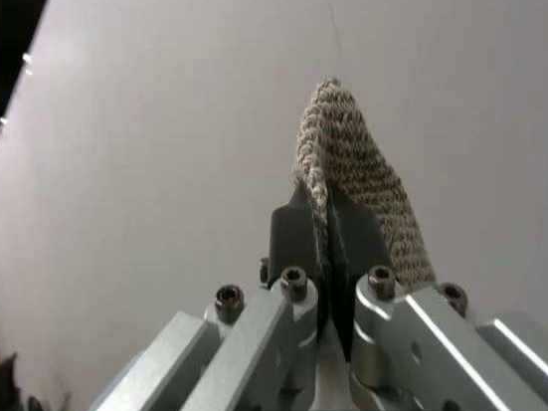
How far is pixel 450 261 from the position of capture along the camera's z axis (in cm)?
56.9

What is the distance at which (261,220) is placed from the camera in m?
0.827

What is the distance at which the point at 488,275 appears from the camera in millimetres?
536

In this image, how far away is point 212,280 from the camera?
38.10 inches
